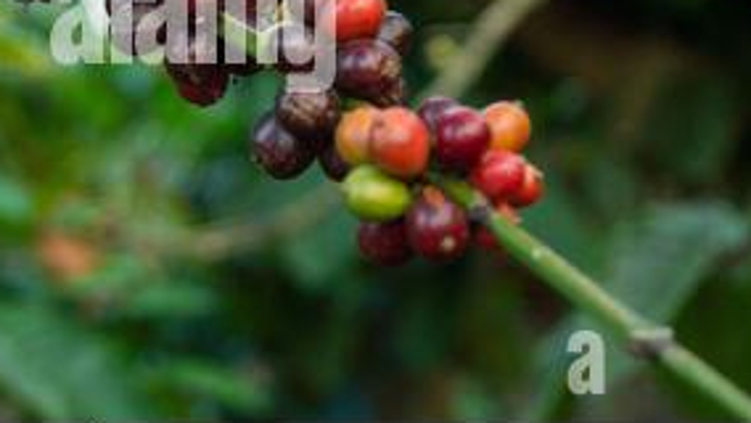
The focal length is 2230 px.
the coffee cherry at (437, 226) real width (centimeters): 1.4
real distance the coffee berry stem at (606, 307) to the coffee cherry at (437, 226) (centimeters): 4.4
